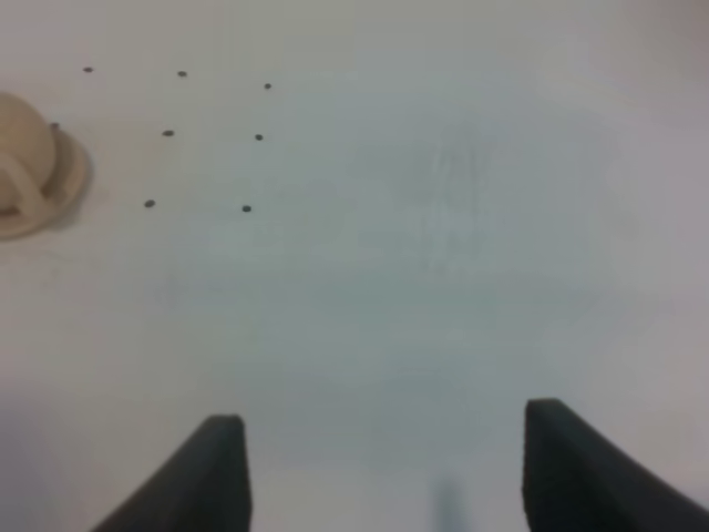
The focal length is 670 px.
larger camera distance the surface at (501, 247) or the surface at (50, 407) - The surface at (501, 247).
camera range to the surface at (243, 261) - 421 mm.
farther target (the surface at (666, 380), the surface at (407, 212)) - The surface at (407, 212).
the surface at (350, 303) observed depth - 406 mm.
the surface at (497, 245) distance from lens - 436 mm.
